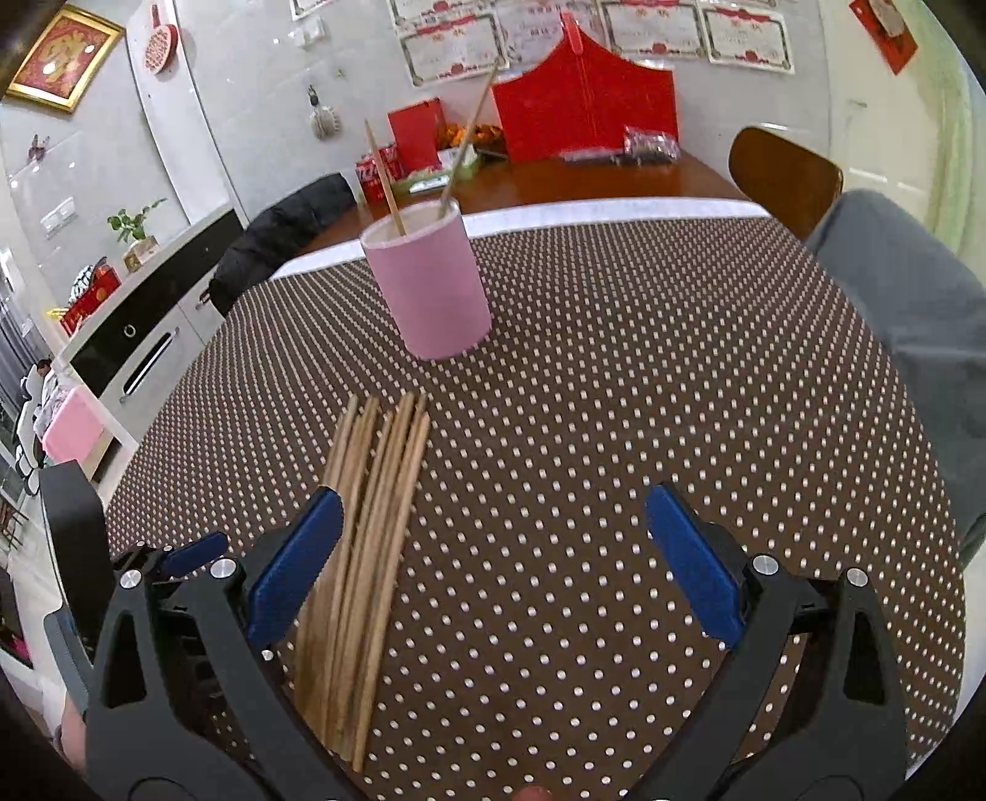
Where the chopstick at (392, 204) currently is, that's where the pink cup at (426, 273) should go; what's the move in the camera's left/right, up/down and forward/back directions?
Left 38 millimetres / up 73 millimetres / forward 29 millimetres.
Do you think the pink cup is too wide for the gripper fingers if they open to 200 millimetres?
Nope.
